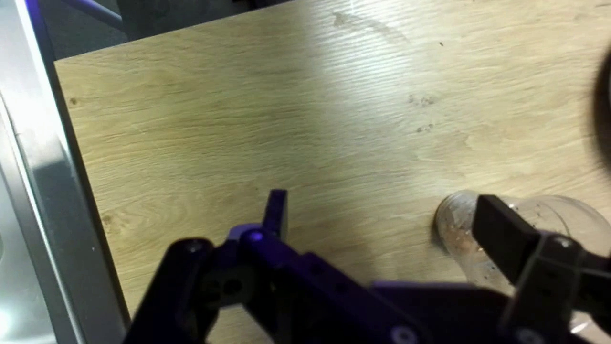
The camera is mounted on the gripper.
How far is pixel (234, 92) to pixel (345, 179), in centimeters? About 13.8cm, straight-line.
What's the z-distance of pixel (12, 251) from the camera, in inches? The depth is 14.9in.
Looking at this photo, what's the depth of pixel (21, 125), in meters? About 0.362m.
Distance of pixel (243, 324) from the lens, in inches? It's roughly 14.5in from the lens.
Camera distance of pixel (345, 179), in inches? It's 13.7in away.
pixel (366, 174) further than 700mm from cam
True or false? false
